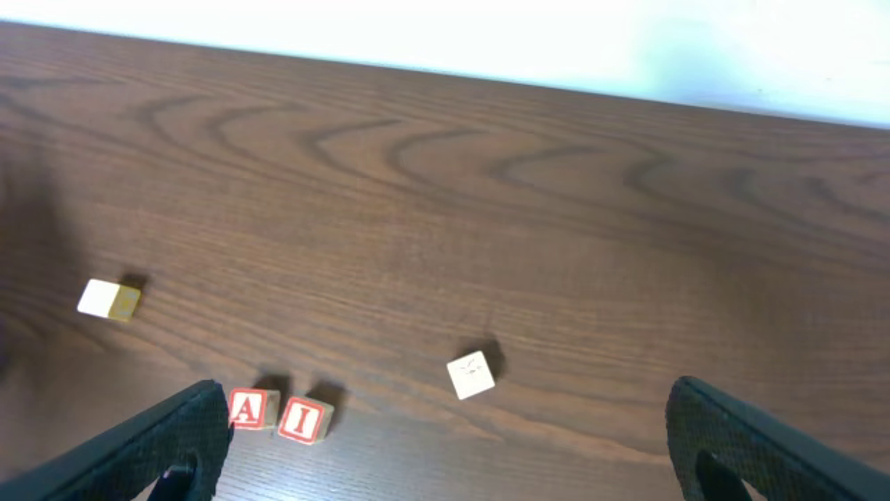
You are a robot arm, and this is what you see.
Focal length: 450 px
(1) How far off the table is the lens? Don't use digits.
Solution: forty-one centimetres
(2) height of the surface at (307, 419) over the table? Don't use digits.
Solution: three centimetres
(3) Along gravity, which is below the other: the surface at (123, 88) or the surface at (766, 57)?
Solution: the surface at (123, 88)
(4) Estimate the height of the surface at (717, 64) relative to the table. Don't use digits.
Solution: four centimetres
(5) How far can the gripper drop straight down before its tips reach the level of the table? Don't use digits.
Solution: thirty-one centimetres
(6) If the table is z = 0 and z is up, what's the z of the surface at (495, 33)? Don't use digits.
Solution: four centimetres
